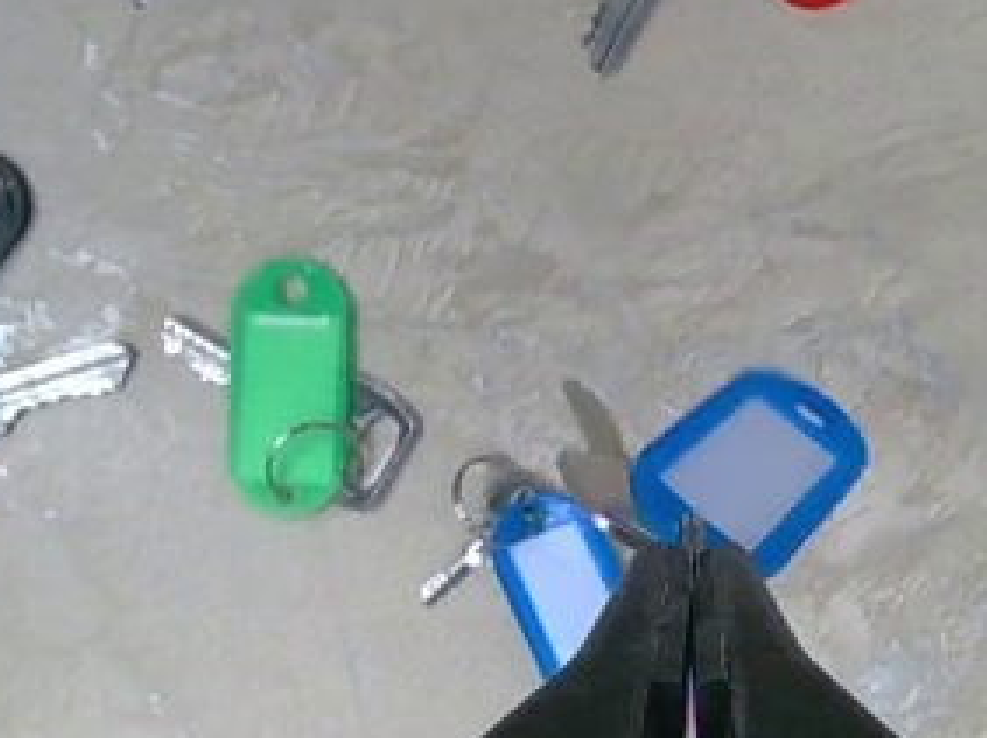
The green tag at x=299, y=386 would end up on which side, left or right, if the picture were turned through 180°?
Right
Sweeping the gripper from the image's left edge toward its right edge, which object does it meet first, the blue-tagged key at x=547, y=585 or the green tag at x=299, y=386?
The green tag
